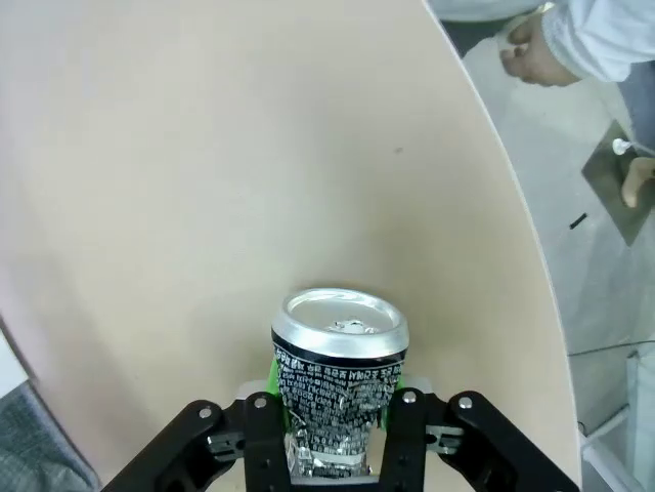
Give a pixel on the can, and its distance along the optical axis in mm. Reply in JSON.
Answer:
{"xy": [338, 394], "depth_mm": 109}

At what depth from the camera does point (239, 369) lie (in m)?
0.177

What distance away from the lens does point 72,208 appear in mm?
162

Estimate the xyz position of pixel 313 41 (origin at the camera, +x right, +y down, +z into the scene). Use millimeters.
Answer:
(-7, -97, 150)

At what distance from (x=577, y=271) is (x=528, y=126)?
20.71 inches

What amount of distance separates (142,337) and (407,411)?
0.141m

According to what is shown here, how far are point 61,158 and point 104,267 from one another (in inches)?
2.54

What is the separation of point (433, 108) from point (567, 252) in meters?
1.201

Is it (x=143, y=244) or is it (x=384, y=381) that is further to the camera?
(x=143, y=244)

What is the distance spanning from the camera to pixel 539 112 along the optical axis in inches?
39.49

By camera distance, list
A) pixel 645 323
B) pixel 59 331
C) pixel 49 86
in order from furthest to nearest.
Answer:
pixel 645 323 > pixel 59 331 > pixel 49 86

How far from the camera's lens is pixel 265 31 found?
14.9 centimetres

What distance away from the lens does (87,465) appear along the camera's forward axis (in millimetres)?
187

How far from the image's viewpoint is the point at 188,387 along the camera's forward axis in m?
0.179

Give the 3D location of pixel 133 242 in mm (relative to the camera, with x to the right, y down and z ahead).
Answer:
(-96, -6, 166)

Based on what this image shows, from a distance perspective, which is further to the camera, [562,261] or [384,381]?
[562,261]

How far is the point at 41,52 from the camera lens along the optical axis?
146 mm

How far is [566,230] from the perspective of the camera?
41.95 inches
